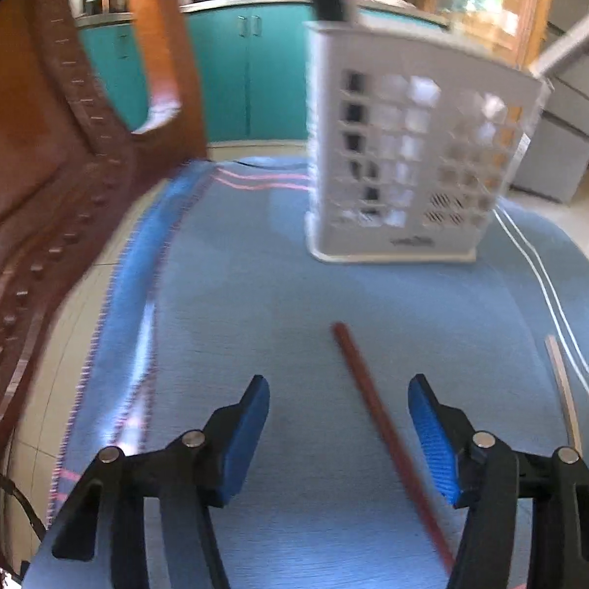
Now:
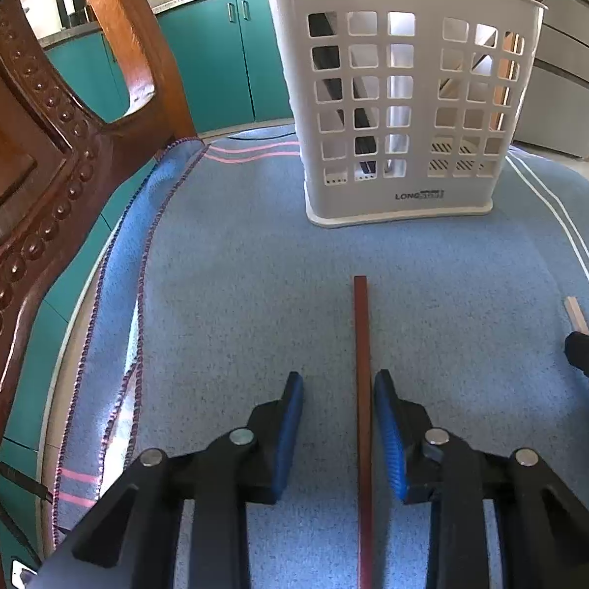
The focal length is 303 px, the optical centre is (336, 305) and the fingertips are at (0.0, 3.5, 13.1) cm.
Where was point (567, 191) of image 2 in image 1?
[544, 244]
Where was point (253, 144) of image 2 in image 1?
[261, 172]
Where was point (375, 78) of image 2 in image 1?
[391, 137]
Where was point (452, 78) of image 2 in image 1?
[458, 143]
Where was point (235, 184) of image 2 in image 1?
[244, 210]
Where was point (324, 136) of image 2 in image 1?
[337, 182]
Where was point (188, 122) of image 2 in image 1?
[201, 141]
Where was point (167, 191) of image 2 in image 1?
[179, 208]
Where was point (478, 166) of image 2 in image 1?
[468, 221]
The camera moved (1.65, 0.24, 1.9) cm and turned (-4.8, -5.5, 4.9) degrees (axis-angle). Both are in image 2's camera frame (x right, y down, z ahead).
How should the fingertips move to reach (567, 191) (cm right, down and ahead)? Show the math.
Match in image 1: (544, 244)
Lens distortion: too large to triangulate
Depth ≈ 19.8 cm
Right of the camera ≈ 20.8 cm
Down from the camera ≈ -10.3 cm
Offset = (right, down, depth) − fingertips = (20.8, -10.3, 19.8) − (0.0, 3.5, 13.1) = (20.8, -13.8, 6.7) cm
Between the fingers? no
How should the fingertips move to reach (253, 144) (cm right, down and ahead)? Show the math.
Match in image 1: (261, 172)
Lens distortion: too large to triangulate
Depth ≈ 24.2 cm
Right of the camera ≈ -7.6 cm
Down from the camera ≈ -14.8 cm
Offset = (right, down, depth) − fingertips = (-7.6, -14.8, 24.2) − (0.0, 3.5, 13.1) = (-7.6, -18.3, 11.1) cm
Between the fingers? no
